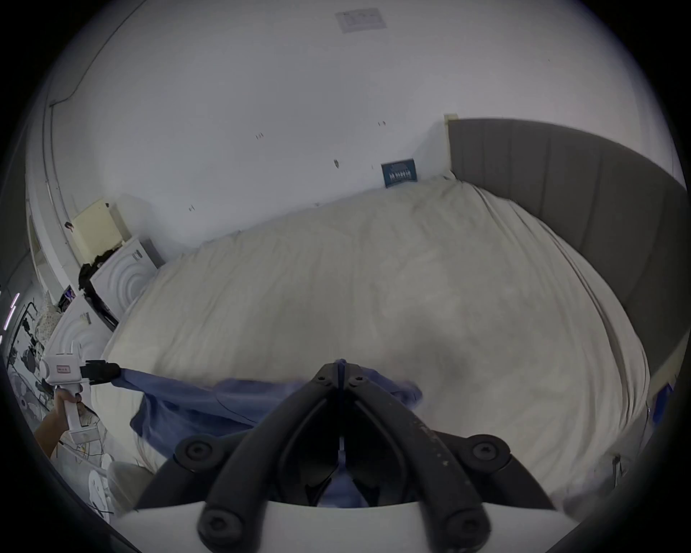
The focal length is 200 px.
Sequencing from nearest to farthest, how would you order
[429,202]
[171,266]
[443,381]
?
[443,381] < [429,202] < [171,266]

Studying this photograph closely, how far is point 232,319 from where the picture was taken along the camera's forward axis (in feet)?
1.490

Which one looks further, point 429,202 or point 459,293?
point 429,202

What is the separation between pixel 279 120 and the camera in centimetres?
79.9

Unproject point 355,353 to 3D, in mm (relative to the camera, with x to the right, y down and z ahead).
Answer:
(16, 124, 317)

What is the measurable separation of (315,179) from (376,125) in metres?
0.432

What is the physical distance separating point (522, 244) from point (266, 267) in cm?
70.2

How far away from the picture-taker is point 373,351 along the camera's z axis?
310 mm

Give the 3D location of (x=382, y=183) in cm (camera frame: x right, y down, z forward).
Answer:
(20.1, -50.8, 102.4)

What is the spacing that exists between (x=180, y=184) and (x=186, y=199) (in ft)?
0.376

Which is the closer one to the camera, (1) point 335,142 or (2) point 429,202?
(2) point 429,202

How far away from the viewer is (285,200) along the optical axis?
1.080 metres

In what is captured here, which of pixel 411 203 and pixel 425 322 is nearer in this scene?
pixel 425 322

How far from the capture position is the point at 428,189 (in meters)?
0.764

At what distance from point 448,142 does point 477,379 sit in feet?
3.432

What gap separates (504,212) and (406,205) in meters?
0.343

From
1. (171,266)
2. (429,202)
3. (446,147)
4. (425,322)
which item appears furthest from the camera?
(171,266)

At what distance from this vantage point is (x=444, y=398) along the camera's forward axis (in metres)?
0.224

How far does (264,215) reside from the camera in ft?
3.710

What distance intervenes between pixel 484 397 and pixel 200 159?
4.953 feet

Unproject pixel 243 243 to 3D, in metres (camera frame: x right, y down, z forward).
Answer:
(-0.468, -0.156, 0.860)

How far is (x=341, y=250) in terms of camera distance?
563 mm

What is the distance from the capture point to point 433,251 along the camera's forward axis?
1.460 feet
